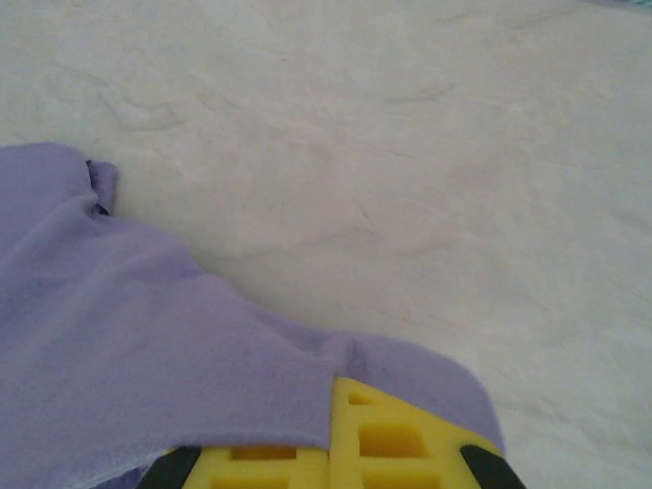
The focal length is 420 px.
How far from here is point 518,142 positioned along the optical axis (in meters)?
0.33

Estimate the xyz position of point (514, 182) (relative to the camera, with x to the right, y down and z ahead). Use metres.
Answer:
(0.144, -0.047, 0.318)

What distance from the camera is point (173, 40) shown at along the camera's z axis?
1.328 ft

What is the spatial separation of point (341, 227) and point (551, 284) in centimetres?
15.6

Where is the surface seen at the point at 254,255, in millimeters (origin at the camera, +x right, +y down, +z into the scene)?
(-57, 9, 328)

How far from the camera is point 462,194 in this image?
1.053 feet

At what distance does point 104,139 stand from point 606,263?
42.8cm

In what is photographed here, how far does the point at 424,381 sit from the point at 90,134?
36.2 cm

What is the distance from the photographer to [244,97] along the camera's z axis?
37.4cm

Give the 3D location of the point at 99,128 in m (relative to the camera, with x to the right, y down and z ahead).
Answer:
(-0.212, -0.109, 0.384)

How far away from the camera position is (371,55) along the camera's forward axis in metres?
0.37

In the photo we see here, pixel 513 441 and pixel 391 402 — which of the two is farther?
pixel 513 441

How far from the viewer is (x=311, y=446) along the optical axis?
2.51 inches

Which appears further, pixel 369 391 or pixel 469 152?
pixel 469 152

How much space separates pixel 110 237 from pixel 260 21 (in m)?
0.25

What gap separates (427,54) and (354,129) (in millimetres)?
96

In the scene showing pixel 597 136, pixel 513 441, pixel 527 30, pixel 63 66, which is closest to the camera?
pixel 513 441

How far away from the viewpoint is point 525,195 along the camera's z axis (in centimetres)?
31.4

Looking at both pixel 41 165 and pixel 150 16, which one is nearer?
pixel 41 165

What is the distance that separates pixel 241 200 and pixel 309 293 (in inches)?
3.85

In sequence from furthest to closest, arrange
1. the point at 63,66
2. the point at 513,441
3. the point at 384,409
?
the point at 63,66 > the point at 513,441 > the point at 384,409

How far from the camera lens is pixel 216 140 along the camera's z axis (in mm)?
364

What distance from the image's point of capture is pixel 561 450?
26.3 cm
